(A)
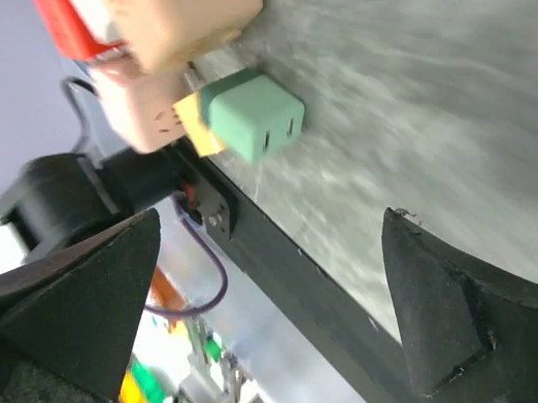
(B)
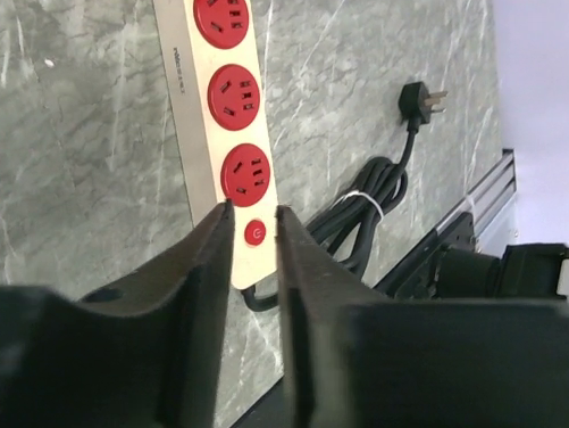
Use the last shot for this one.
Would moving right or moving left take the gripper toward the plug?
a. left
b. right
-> b
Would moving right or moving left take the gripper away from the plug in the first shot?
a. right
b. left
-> a
